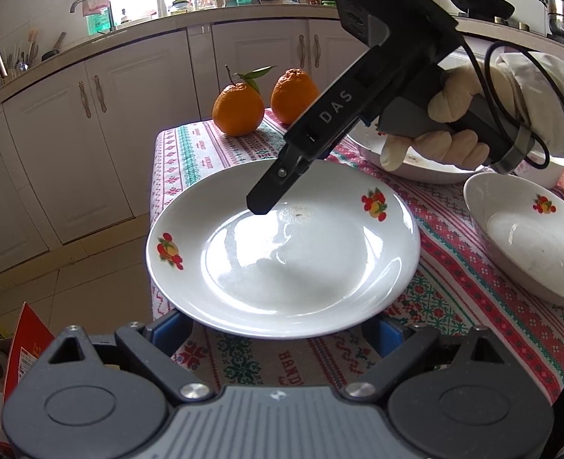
the white plate at (285,252) depth from viewpoint	7.3 inches
point (185,227) depth from viewpoint	7.5 inches
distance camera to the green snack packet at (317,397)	no green snack packet visible
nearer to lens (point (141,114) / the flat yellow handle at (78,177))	not in frame
